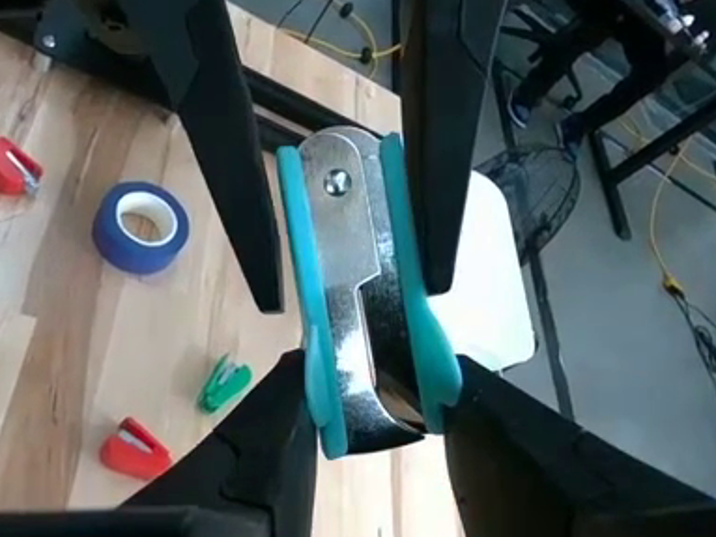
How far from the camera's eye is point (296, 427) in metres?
0.076

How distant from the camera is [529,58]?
3366 millimetres

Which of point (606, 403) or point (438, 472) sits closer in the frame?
point (438, 472)

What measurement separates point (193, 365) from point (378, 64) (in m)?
2.301

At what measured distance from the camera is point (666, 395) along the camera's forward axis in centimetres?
245.0

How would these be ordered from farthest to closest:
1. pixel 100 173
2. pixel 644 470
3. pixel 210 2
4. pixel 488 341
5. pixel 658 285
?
1. pixel 658 285
2. pixel 488 341
3. pixel 100 173
4. pixel 210 2
5. pixel 644 470

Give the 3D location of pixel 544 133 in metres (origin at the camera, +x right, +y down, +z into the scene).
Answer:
(0.927, -0.671, 3.061)

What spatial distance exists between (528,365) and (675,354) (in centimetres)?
103.1

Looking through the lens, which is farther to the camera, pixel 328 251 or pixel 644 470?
pixel 328 251

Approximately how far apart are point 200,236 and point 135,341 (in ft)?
0.342

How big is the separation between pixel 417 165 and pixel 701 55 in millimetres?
2568

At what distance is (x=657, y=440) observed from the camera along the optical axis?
2256 millimetres

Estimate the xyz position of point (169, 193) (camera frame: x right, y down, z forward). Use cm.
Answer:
(-13.8, -5.4, 43.2)

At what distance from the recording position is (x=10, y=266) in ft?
1.188

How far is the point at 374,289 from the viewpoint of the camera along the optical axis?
3.88 inches

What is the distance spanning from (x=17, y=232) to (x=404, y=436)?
1.185ft

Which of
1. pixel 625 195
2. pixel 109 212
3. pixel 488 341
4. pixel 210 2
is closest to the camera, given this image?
pixel 210 2

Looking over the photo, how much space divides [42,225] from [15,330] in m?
0.078

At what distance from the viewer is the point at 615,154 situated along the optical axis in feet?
11.015

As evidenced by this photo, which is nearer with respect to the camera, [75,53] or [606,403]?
[75,53]

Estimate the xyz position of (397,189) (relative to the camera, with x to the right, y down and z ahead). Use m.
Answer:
(0.006, -0.013, 0.101)

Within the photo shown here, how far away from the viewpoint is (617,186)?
3210 mm

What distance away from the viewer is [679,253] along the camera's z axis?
10.701 feet
